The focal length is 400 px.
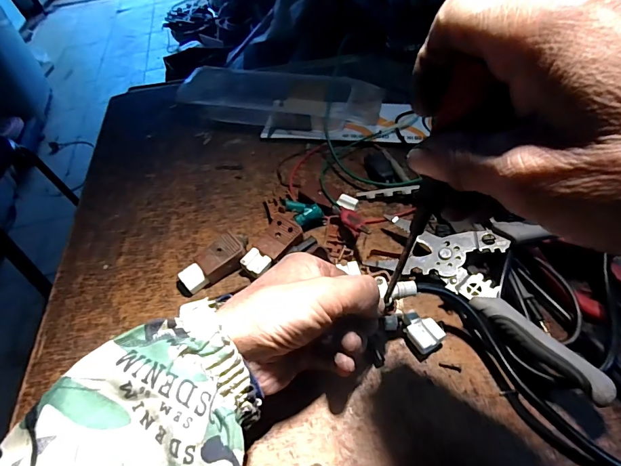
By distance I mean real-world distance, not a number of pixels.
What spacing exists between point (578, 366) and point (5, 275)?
169.4 centimetres

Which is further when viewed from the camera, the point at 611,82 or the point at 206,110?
the point at 206,110

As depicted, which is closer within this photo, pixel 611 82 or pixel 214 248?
pixel 611 82

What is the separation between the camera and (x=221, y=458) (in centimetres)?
19.5

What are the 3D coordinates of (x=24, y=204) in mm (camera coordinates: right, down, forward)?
(-1281, -126, 1776)

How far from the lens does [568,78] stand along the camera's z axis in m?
0.112

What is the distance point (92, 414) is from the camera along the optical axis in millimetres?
191

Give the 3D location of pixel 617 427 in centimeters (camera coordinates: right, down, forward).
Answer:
(20.2, 12.8, 26.1)

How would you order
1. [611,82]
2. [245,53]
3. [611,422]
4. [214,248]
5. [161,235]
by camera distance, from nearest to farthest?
[611,82]
[611,422]
[214,248]
[161,235]
[245,53]

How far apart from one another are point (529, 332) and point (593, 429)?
0.071 meters

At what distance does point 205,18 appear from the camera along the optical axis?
2.534 metres

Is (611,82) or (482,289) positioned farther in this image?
(482,289)

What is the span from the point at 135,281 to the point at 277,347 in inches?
7.50

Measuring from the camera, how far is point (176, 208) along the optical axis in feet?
1.368

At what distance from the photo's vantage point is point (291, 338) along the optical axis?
230 millimetres

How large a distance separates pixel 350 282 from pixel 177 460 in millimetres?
129

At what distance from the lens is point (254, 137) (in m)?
0.489

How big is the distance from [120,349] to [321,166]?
0.295 metres

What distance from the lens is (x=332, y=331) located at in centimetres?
28.7

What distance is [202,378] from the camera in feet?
0.660

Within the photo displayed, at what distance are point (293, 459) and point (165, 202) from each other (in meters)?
0.285

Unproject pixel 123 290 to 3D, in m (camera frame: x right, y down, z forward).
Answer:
(-0.166, 0.051, 0.352)

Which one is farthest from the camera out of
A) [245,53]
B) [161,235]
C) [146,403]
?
[245,53]
